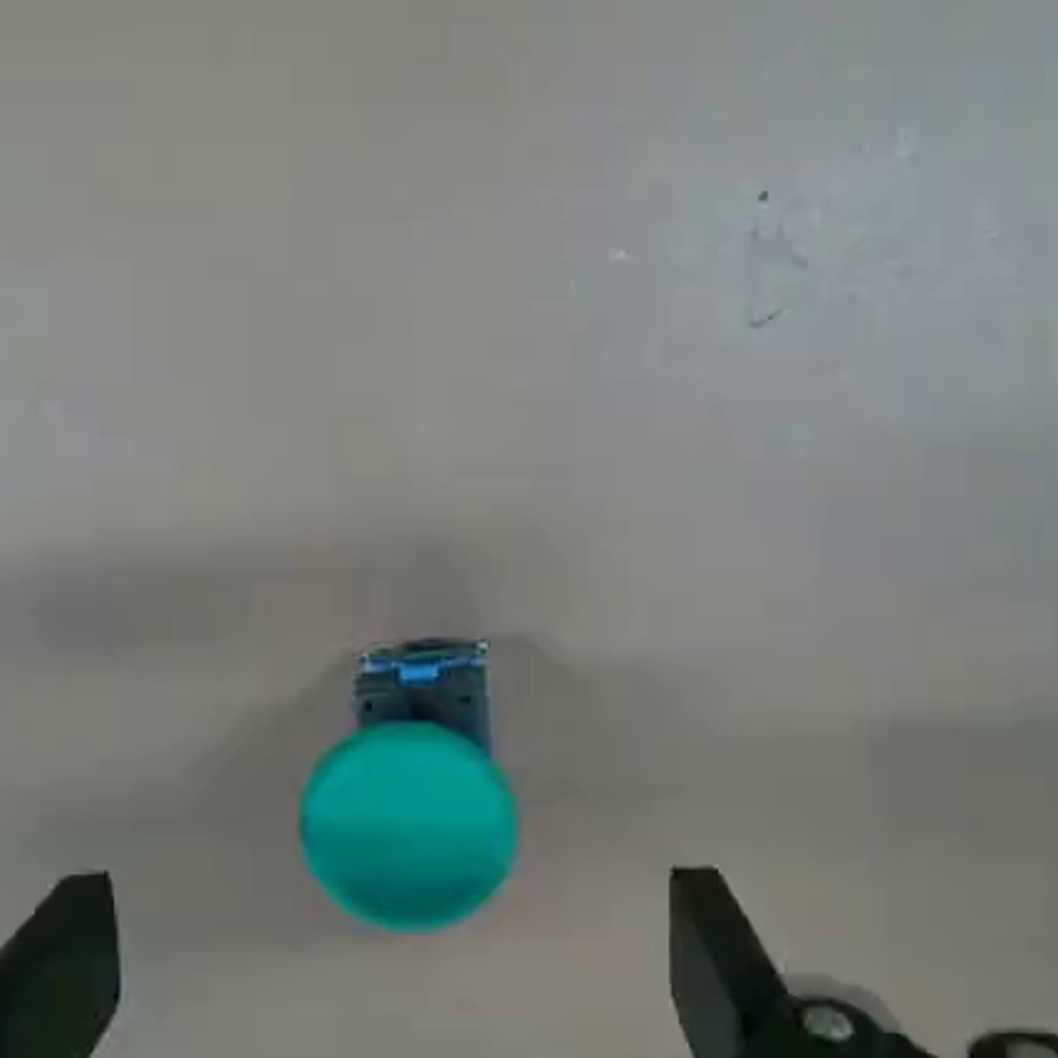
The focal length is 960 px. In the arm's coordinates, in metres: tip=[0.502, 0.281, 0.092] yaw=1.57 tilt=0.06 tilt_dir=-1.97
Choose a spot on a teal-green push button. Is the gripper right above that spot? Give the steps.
Teal-green push button: at (410, 808)
Going straight down, the gripper lands at: (408, 848)
Gap right in the picture ≈ 0.000 m
Gap up in the picture ≈ 0.007 m
Picture right, in the arm's axes = (cos(yaw), sin(yaw)) = (cos(1.57), sin(1.57)) = (0.001, 1.000)
Picture up, in the arm's axes = (-sin(yaw), cos(yaw)) = (-1.000, 0.001)
Move = gap right × picture right + gap up × picture up = 0.000 × (0.001, 1.000) + 0.007 × (-1.000, 0.001) = (-0.007, 0.000) m
Target = tip + move = (0.502, 0.281) + (-0.007, 0.000) = (0.495, 0.281) m
Length of the move = √((-0.007)² + 0.000²) = 0.007 m
Lined up (within 0.02 m)? 0.007 < 0.02, so yes
